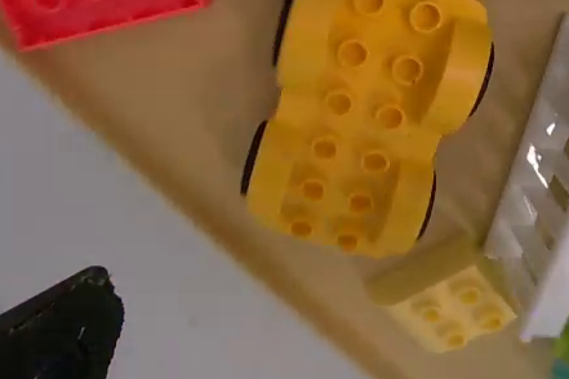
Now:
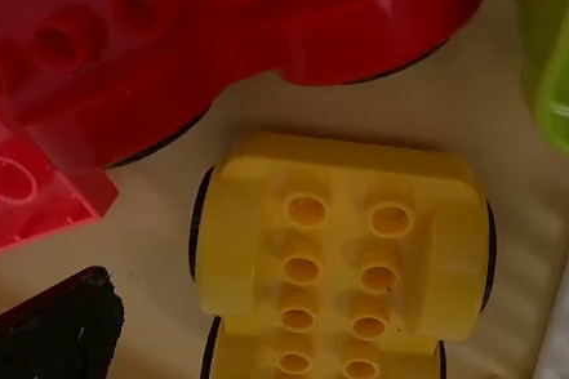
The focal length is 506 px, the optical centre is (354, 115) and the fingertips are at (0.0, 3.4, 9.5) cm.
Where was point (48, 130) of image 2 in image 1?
out of view
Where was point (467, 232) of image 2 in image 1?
[476, 44]
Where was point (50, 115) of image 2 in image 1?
out of view
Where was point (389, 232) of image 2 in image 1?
[423, 27]
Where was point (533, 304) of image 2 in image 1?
[498, 155]
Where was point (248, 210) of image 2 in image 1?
out of view
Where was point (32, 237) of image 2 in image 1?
[142, 19]
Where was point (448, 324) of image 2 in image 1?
[451, 113]
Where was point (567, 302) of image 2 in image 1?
[525, 143]
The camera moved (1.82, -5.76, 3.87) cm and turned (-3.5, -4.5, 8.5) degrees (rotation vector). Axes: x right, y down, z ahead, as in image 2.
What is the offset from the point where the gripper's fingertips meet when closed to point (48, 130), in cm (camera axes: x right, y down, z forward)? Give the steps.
Same point in image 1: out of view, so can't triangulate
Depth ≈ 8.0 cm
Right of the camera = (x − centre x) × depth / focal length = (48 − 354) × 8.0 / 506 = -4.8 cm
Down from the camera = (y − centre y) × depth / focal length = (130 − 115) × 8.0 / 506 = 0.2 cm
Offset = (right, down, depth) − fingertips = (-4.8, 0.2, 8.0) − (0.0, 3.4, 9.5) = (-4.8, -3.2, -1.5) cm
Between the fingers? no
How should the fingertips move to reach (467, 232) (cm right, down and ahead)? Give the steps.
Same point in image 1: (476, 44)
Lens distortion: small
Without the rotation = (476, 44) rotated by (3.5, 4.5, -8.5) degrees = (506, -11)
Shift in y = -11 − 232 = -243 px
Pixels from centre = -11 − 115 = -126 px
Depth = (focal length × move down − pixels from centre × move ahead) / shift = (506 × (-5.76) − (-126) × 3.87) / (-243) = (-2914.56 − (-487.62)) / (-243) = -2426.94 / (-243) = 10.0 cm
Right of the camera = (x − centre x) × depth / focal length = (467 − 354) × 10.0 / 506 = 2.2 cm
Down from the camera = (y − centre y) × depth / focal length = (232 − 115) × 10.0 / 506 = 2.3 cm
Offset = (right, down, depth) − fingertips = (2.2, 2.3, 10.0) − (0.0, 3.4, 9.5) = (2.2, -1.1, 0.5) cm
Between the fingers? maybe
